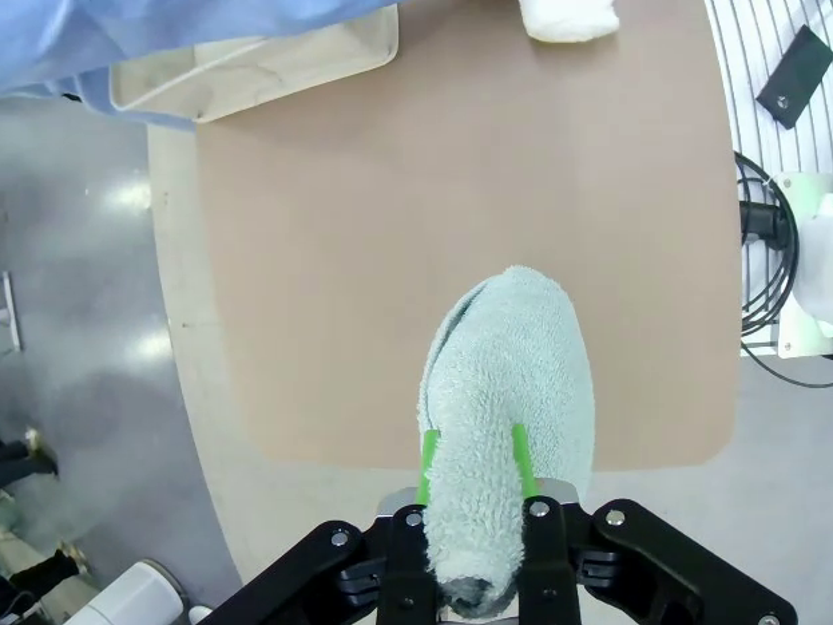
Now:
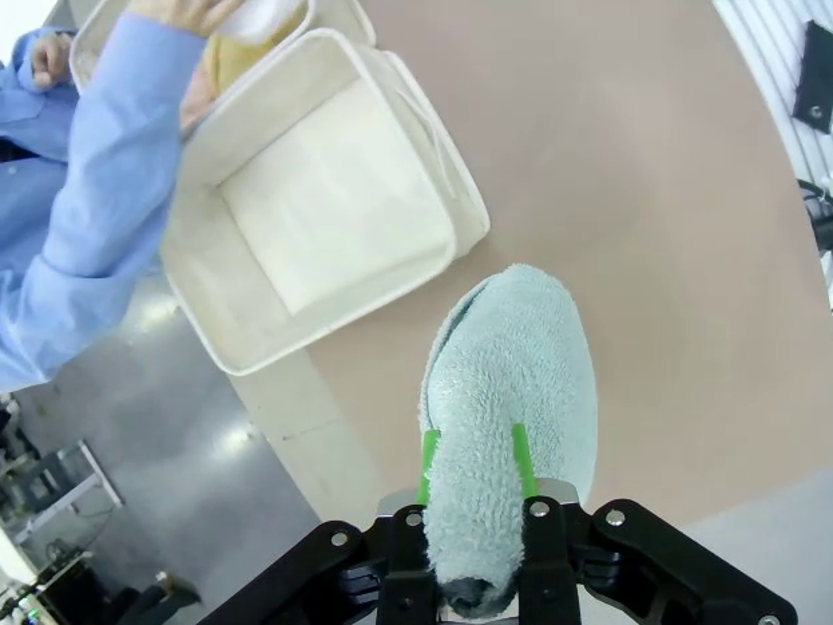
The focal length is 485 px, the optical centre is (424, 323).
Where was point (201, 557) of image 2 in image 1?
[72, 427]
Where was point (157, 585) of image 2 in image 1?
[22, 442]
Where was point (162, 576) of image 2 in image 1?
[31, 434]
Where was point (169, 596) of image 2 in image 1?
[30, 457]
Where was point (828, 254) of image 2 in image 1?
[758, 246]
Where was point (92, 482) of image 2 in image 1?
[2, 317]
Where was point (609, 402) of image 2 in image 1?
[457, 276]
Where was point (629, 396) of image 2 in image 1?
[480, 276]
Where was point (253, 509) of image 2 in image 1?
[133, 391]
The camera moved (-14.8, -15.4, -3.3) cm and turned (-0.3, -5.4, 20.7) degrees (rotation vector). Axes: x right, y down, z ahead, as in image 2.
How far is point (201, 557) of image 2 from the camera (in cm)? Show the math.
Same point in image 1: (72, 427)
Lens distortion: too large to triangulate
Estimated depth ≈ 238.5 cm
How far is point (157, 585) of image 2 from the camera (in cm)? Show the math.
Same point in image 1: (22, 442)
Lens distortion: too large to triangulate
Estimated depth ≈ 261.8 cm
